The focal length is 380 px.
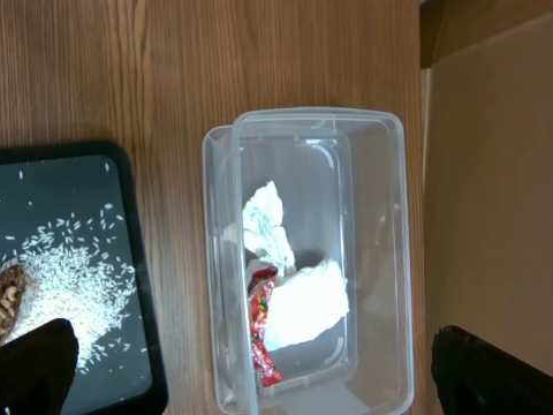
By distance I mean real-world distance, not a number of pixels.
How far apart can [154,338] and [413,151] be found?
42.0 centimetres

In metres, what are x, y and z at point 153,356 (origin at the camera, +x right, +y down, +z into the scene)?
(-0.128, 0.156, 0.382)

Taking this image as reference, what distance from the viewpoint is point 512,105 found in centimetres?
47.7

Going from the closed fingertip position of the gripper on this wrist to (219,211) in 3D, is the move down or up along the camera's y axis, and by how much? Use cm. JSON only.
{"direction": "up", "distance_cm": 3.0}

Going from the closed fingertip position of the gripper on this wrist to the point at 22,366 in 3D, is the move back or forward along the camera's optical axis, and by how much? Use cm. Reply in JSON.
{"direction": "back", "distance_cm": 2.4}

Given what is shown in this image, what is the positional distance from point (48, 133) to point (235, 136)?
0.181m

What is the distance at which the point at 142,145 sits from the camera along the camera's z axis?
14.76 inches

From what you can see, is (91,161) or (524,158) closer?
(91,161)

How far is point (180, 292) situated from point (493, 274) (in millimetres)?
389

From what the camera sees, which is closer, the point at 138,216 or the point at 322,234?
the point at 138,216

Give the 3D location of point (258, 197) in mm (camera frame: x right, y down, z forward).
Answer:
(-20, -11, 413)

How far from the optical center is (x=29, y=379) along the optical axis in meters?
0.073

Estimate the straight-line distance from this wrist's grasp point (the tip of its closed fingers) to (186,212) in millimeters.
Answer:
317

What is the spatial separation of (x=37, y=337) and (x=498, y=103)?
560 mm

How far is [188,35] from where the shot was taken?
39.4cm

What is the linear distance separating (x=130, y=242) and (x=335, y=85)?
312 millimetres

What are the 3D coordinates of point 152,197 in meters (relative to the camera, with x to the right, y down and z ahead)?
(-0.128, -0.010, 0.381)

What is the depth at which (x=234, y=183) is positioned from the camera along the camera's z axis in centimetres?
31.7

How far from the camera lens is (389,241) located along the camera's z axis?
16.45 inches

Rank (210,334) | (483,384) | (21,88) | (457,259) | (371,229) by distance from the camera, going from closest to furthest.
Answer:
1. (483,384)
2. (21,88)
3. (210,334)
4. (371,229)
5. (457,259)

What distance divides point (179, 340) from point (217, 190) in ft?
0.546

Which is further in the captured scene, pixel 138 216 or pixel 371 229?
pixel 371 229

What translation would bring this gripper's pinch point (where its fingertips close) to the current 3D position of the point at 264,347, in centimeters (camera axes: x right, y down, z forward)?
(-0.8, 11.4, 29.9)

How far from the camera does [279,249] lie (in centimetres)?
42.1

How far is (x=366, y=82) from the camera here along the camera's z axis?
1.650 ft

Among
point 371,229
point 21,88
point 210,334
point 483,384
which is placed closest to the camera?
point 483,384

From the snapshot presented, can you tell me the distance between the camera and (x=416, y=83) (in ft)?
1.785
